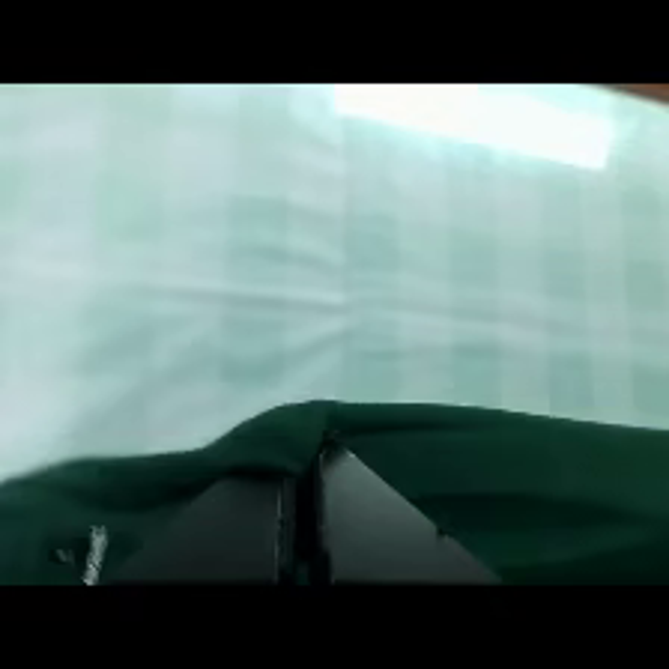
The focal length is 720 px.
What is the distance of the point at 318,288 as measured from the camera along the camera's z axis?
1.456 feet

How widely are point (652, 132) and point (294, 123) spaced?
30.0 cm

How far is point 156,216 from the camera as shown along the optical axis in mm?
417

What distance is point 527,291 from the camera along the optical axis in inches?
19.61

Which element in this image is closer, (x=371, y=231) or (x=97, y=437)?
(x=97, y=437)

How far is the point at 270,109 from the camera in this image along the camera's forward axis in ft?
1.495

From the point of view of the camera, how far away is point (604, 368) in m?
0.509

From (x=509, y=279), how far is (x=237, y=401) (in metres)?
0.212

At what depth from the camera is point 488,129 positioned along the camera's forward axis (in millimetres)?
512

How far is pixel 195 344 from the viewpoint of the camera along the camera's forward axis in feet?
1.343

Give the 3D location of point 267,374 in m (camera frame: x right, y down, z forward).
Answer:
(-0.026, 0.017, 0.422)

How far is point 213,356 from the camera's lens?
0.412m

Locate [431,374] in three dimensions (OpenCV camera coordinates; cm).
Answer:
(7.7, 1.8, 46.0)

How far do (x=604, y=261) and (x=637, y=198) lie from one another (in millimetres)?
65

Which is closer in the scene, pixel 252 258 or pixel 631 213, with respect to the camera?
pixel 252 258

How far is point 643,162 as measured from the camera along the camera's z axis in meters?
0.557

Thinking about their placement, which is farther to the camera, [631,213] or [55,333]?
[631,213]

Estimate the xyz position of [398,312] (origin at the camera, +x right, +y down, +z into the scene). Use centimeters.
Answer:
(5.6, -2.2, 46.0)

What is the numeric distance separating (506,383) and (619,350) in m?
0.102

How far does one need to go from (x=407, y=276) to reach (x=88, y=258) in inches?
7.83

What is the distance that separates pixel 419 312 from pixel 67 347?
0.218m
